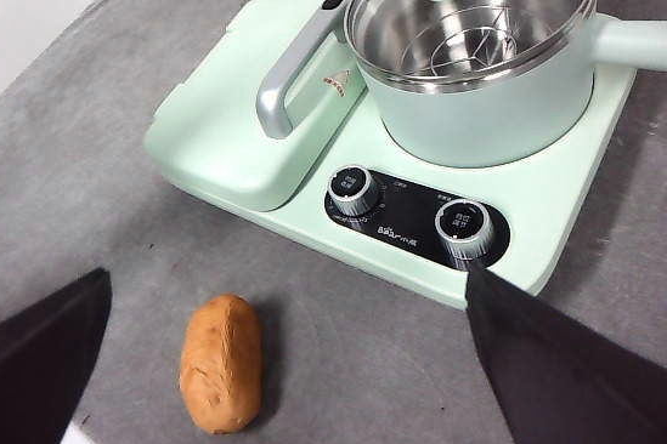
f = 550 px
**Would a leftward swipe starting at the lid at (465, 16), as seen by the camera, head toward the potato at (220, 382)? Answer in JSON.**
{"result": "yes"}

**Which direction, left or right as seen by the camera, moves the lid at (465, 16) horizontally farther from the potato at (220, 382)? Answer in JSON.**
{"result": "right"}

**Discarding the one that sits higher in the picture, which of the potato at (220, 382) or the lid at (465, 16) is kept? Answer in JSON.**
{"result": "the potato"}

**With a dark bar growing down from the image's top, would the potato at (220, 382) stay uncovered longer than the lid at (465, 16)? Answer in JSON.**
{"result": "yes"}

